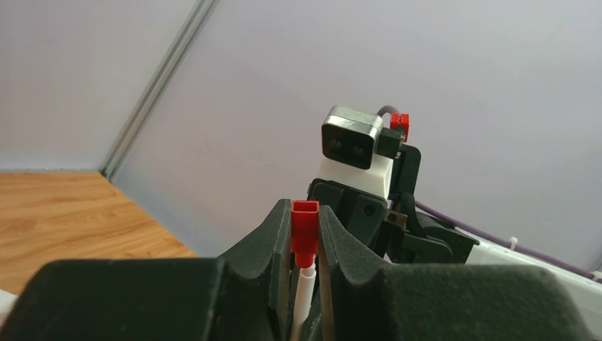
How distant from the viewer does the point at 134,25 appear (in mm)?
630

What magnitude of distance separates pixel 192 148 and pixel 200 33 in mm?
285

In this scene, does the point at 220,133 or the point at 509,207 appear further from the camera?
the point at 220,133

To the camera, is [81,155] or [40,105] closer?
[40,105]

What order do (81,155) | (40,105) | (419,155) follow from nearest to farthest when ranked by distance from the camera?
1. (419,155)
2. (40,105)
3. (81,155)

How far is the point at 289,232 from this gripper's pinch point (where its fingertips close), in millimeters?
36

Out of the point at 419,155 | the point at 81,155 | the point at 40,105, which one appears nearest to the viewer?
the point at 419,155

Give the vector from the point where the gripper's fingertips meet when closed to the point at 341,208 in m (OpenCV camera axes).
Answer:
(0.026, 0.007, 0.078)

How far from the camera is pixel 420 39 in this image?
650 mm

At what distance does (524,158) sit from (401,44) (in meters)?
0.34

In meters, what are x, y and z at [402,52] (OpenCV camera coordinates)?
(0.207, -0.262, 0.658)

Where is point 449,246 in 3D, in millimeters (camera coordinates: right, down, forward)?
(140, 71, 299)

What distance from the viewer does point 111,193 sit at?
27.24 inches

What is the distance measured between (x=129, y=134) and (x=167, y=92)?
145mm

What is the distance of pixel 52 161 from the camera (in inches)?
25.63

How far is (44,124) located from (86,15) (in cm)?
22.6

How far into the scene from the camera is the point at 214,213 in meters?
0.75

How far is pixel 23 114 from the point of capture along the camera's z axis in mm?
547

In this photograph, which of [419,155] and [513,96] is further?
[513,96]

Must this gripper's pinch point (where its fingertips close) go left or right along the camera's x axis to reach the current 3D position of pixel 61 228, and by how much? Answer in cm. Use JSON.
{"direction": "left", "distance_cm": 41.2}

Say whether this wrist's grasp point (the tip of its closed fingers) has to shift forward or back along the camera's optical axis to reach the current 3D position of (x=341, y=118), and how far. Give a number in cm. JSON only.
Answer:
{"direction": "forward", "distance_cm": 7.3}

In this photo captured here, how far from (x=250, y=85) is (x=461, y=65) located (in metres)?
0.46

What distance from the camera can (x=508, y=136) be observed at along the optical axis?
620 millimetres

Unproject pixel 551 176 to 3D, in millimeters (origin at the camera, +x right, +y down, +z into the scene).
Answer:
(490, 6, 606)

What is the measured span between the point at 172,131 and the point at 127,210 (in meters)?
0.22

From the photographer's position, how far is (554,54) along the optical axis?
600mm

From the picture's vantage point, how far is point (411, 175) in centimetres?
30.5
